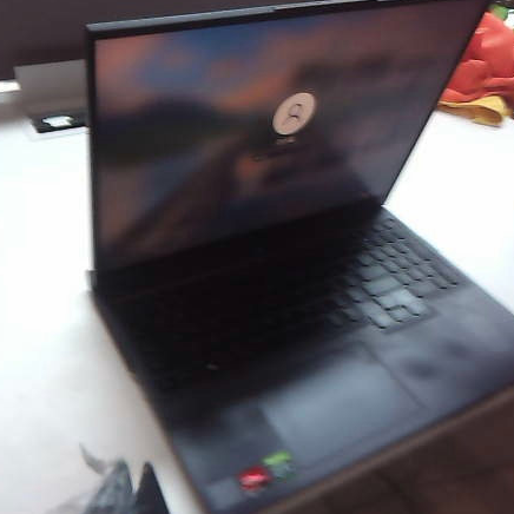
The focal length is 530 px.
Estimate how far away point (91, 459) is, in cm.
39.5
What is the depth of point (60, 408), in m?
0.425
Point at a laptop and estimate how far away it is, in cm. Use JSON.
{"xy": [295, 334], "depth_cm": 47.2}
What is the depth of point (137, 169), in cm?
40.9
